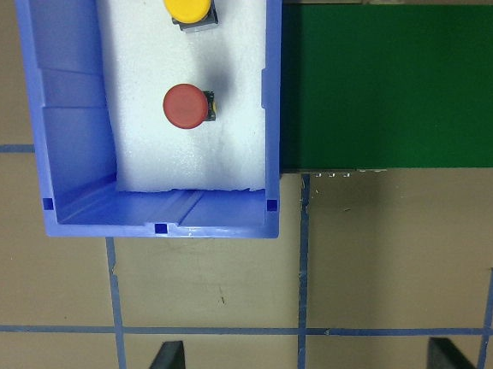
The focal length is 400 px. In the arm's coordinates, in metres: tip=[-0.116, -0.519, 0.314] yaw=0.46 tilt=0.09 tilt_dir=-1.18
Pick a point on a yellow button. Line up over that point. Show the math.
Yellow button: at (182, 14)
Going straight down, the gripper lands at: (285, 199)
Gap right in the image ≈ -0.083 m
Gap up in the image ≈ 0.179 m
Image right, in the arm's axes = (cos(yaw), sin(yaw)) = (cos(0.46), sin(0.46)) = (0.896, 0.444)
Image up, in the arm's axes = (-sin(yaw), cos(yaw)) = (-0.444, 0.896)
Move = gap right × image right + gap up × image up = -0.083 × (0.896, 0.444) + 0.179 × (-0.444, 0.896) = (-0.154, 0.124) m
Goal = tip + move = (-0.116, -0.519) + (-0.154, 0.124) = (-0.270, -0.395) m
Length of the move = √((-0.154)² + 0.124²) = 0.198 m
Lined up already (within 0.02 m)? 0.198 ≥ 0.02, so no
